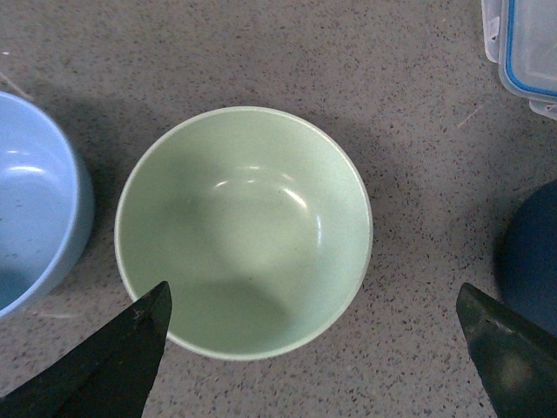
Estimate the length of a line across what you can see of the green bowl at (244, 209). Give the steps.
Real size ≈ 12.8 cm
Opposite edges: (159, 140), (330, 324)
Size in pixels = √((330 − 159)² + (324 − 140)²) = 251 px
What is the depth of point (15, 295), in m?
0.22
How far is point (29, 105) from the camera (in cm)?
18.6
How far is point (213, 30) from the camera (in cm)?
26.3
